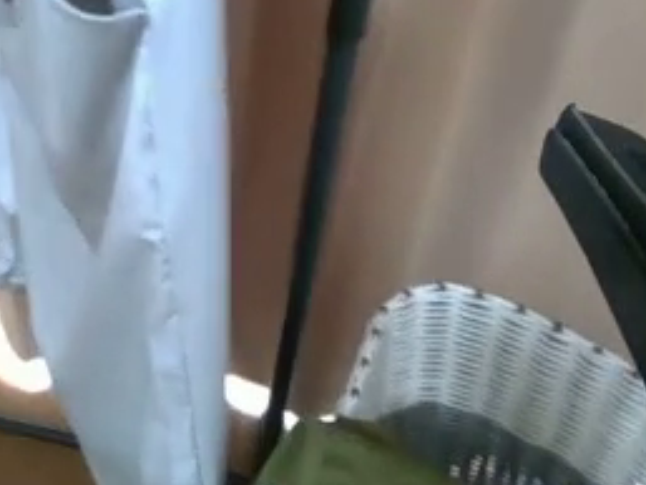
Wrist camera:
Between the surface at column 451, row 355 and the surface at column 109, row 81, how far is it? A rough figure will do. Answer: 0.53m
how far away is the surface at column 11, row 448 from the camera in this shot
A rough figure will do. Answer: 1.00m
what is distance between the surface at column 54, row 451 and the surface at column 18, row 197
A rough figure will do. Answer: 0.54m
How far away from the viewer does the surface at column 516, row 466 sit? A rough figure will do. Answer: 0.88m
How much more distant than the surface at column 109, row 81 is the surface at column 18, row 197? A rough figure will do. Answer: 0.19m
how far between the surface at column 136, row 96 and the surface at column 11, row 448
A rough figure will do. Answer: 0.76m
